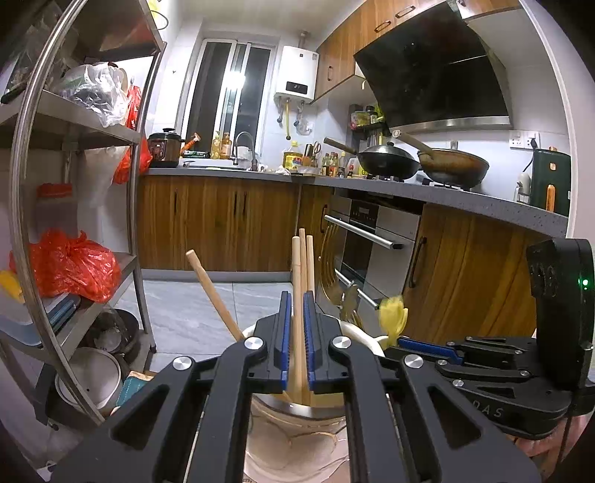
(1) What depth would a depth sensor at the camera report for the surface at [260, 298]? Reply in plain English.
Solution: 144 cm.
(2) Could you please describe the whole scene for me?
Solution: This is a kitchen seen from a low, wide-angle view, with wood-grain cabinets, a grey countertop and pans on the stove. A metal shelving rack holding bags and cookware stands on the left. In the foreground, black gripper jaws are positioned around wooden utensil handles standing in a light-coloured container.
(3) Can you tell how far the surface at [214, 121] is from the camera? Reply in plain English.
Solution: 183 cm from the camera.
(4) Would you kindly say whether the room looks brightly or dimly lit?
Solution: It looks brightly lit.
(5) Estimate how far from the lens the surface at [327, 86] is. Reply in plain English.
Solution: Around 150 cm.
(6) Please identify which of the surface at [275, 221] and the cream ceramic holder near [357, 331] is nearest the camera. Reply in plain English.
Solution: The closer one is the cream ceramic holder near [357, 331].
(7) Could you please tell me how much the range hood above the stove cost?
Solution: I'm afraid I can't tell its price from a photo.
